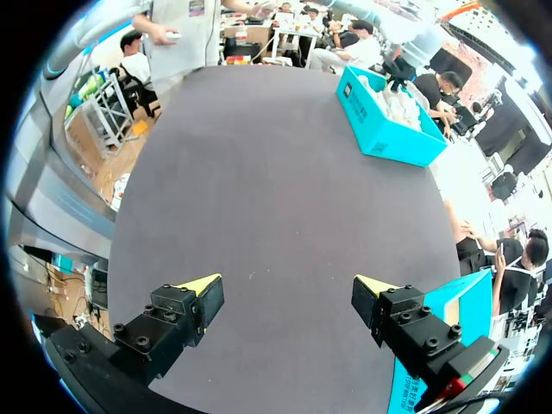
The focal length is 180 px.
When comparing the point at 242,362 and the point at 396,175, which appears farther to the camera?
the point at 396,175

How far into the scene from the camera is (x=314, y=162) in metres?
0.430

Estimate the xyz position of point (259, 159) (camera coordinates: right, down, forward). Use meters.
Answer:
(-0.069, -0.122, 0.408)

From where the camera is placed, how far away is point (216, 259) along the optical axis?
1.003ft

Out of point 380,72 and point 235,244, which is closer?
point 235,244

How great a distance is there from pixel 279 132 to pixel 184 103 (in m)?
0.381

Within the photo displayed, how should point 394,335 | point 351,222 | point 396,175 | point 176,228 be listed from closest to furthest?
1. point 394,335
2. point 176,228
3. point 351,222
4. point 396,175

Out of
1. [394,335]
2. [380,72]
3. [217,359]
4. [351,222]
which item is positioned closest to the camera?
[394,335]

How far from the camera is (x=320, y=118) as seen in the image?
0.512 metres

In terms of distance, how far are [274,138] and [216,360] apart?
0.517 m

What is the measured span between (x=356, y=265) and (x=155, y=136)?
0.632m

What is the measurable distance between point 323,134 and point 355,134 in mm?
109

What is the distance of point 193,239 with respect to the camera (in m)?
0.312

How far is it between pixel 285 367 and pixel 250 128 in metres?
0.561

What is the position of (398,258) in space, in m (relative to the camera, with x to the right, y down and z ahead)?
(0.255, 0.108, 0.360)

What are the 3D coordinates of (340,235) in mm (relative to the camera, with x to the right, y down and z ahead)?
(106, 47, 362)

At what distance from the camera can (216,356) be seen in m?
0.229

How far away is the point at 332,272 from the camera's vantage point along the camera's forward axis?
1.077 feet

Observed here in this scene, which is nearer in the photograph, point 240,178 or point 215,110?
point 240,178

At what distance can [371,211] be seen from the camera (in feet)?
1.305

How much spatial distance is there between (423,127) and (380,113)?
0.308 metres

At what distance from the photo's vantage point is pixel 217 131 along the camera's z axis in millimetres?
431

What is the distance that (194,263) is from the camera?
0.294 meters
